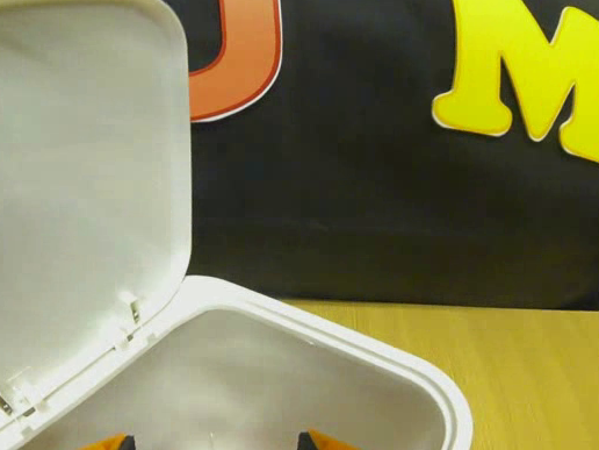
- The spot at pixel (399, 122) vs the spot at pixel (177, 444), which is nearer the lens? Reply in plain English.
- That's the spot at pixel (177, 444).
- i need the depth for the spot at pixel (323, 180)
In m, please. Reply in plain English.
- About 0.452 m.
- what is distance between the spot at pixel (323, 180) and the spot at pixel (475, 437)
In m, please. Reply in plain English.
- Straight line: 0.419 m.
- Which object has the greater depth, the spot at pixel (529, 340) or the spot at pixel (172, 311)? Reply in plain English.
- The more distant is the spot at pixel (529, 340).
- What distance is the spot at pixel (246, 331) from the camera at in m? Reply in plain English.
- Roughly 0.204 m from the viewpoint.
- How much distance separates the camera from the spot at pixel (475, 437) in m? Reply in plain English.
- Roughly 0.369 m.
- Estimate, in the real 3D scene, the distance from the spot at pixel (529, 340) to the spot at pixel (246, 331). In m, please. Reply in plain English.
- Around 0.573 m, point to point.
